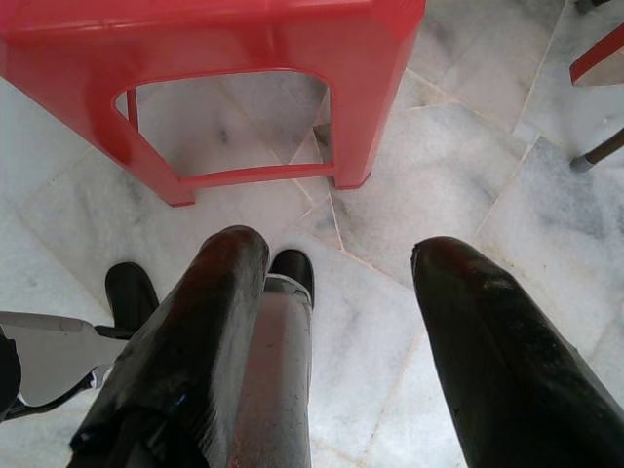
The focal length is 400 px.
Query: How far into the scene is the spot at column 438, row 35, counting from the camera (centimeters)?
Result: About 67.4 cm.
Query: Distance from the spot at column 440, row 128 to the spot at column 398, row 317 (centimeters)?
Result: 32.8 cm or so.
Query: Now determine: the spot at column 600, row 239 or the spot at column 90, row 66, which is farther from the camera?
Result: The spot at column 600, row 239 is farther.
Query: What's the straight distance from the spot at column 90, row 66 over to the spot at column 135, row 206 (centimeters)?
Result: Roughly 43.6 cm in a straight line.
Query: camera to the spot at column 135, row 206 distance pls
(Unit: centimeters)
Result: 65.5 cm.
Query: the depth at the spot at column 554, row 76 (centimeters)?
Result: Looks like 67.7 cm.
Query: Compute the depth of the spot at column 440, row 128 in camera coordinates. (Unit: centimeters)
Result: 66.7 cm, roughly.
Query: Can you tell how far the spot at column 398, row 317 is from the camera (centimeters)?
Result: It's 65.5 cm away.
